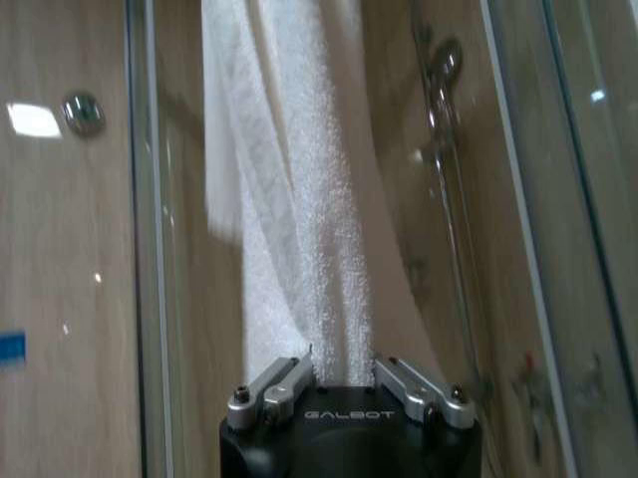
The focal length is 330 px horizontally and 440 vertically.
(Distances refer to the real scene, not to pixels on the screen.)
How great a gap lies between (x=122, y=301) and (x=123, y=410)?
7.84 inches

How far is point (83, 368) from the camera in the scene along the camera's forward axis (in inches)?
30.04

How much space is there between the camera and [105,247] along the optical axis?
81.3 centimetres

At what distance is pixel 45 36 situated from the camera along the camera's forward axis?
812mm

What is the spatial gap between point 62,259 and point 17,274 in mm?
87

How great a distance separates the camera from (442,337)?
91.1 cm

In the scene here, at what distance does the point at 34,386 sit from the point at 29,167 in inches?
15.19

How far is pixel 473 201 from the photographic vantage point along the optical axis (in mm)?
827

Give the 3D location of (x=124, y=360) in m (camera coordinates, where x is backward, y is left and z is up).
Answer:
(-0.790, 0.492, -0.218)

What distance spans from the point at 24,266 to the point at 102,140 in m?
0.283

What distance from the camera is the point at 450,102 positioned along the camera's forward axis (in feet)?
2.765

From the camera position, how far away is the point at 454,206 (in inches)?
33.90

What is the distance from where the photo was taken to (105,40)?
86.3cm

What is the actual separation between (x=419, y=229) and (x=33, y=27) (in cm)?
108.1

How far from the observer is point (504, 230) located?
780 mm

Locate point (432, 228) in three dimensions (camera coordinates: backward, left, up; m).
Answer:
(-0.921, -0.308, 0.032)

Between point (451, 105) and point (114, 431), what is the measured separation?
40.72 inches

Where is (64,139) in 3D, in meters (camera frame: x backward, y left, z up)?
(-0.799, 0.647, 0.193)
